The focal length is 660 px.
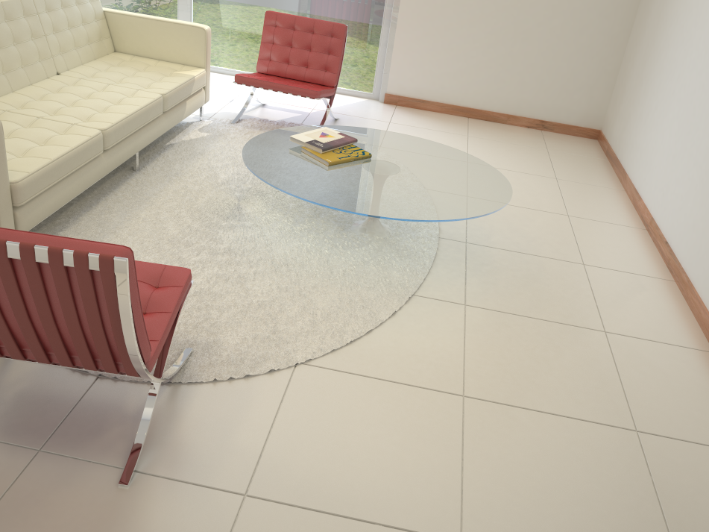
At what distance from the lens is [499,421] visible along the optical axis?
2617 mm

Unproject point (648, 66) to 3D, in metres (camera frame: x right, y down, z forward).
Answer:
(2.29, -1.55, 5.01)

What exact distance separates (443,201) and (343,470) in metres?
1.58

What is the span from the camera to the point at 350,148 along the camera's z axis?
12.6 ft

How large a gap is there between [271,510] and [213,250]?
64.7 inches

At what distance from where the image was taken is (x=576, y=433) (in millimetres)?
2608

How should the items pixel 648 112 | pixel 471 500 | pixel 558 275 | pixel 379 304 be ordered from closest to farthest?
pixel 471 500
pixel 379 304
pixel 558 275
pixel 648 112

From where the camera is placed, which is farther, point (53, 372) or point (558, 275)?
point (558, 275)

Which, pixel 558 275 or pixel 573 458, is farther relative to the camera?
pixel 558 275

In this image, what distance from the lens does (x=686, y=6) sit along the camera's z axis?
14.5ft

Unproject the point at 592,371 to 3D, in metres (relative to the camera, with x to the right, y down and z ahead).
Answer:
(1.07, 0.47, 2.97)

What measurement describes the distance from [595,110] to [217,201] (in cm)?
384

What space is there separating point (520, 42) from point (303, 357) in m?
4.24

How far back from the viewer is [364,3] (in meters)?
5.96

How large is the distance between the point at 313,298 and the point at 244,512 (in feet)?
4.08

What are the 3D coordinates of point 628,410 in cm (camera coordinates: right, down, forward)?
(114, 60, 277)

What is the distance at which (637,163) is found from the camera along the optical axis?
4.91 m

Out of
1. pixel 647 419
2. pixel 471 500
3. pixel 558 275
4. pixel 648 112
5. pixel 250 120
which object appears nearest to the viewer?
pixel 471 500

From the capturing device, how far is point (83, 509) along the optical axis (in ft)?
6.74

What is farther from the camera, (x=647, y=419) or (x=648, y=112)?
(x=648, y=112)

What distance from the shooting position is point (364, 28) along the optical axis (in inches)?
239

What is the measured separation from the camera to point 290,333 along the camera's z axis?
2925mm

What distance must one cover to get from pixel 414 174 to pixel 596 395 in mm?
1528
